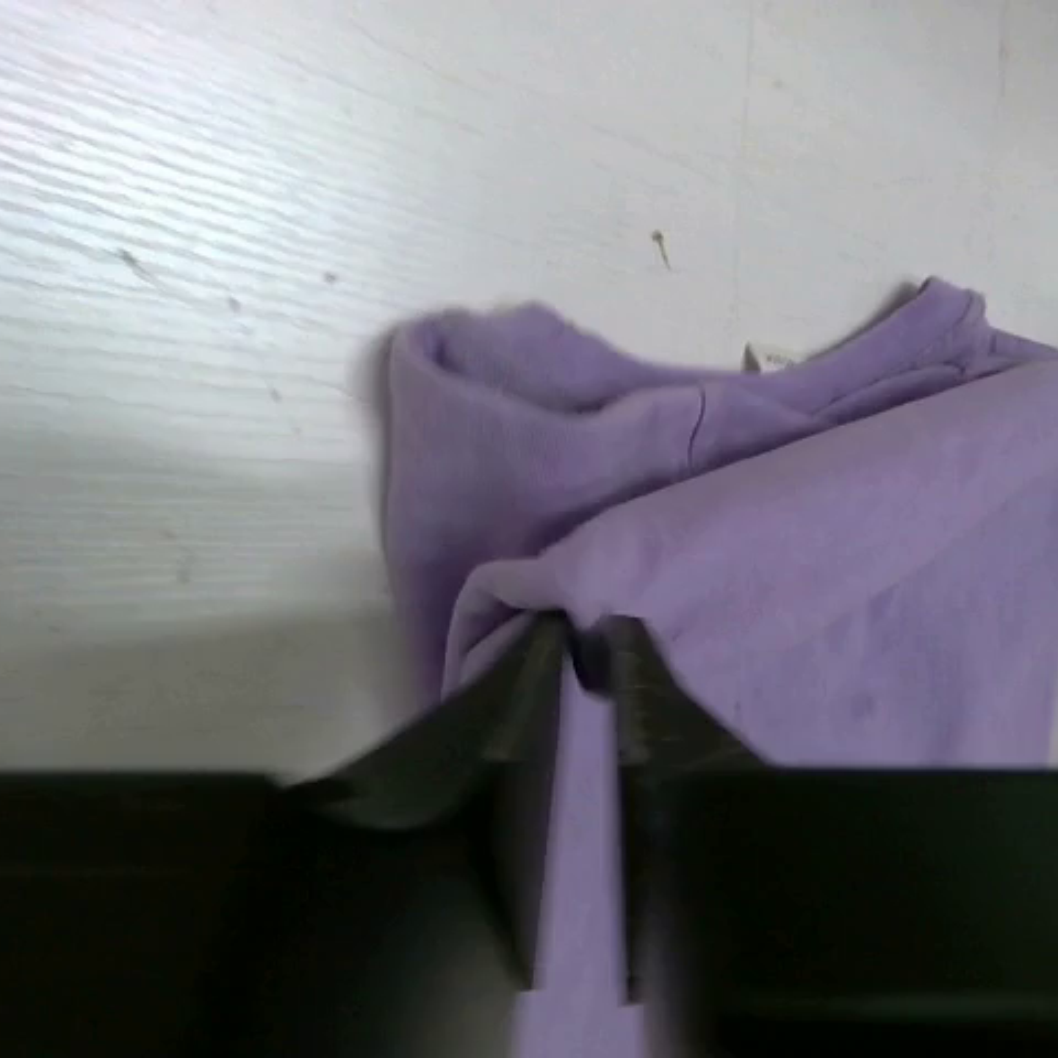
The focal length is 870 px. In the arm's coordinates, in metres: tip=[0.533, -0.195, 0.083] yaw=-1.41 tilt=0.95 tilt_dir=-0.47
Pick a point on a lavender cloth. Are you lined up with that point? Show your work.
Lavender cloth: at (834, 534)
Going straight down, the gripper lands at: (487, 598)
Gap right in the picture: about 0.096 m
Gap up in the picture: about 0.004 m
Picture right, in the arm's axes = (cos(yaw), sin(yaw)) = (cos(-1.41), sin(-1.41)) = (0.160, -0.987)
Picture up, in the arm's axes = (-sin(yaw), cos(yaw)) = (0.987, 0.160)
Move = gap right * picture right + gap up * picture up = 0.096 * (0.160, -0.987) + 0.004 * (0.987, 0.160) = (0.019, -0.094) m
New position = tip + move = (0.533, -0.195) + (0.019, -0.094) = (0.552, -0.289) m
Distance to move = sqrt(0.019^2 + (-0.094)^2) = 0.096 m
Lined up (within 0.02 m)? 0.096 >= 0.02, so no
